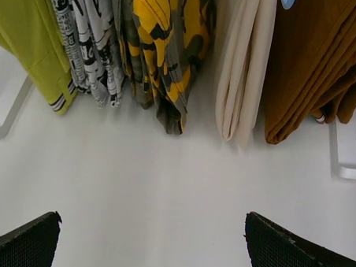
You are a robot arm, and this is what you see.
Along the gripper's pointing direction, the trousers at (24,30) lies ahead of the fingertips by twenty-nine centimetres.
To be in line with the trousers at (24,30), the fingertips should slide sixteen centimetres left.
